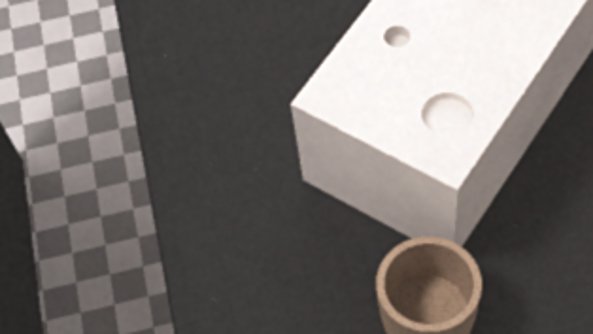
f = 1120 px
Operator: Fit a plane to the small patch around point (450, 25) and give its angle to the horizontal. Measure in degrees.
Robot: 0
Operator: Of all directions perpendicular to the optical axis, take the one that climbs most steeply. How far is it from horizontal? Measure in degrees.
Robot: 31
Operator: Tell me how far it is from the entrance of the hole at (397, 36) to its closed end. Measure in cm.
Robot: 0.8
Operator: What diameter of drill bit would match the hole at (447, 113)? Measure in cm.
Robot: 2.7
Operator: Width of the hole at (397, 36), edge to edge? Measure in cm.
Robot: 1.5
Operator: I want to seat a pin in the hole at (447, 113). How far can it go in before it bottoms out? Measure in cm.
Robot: 0.6
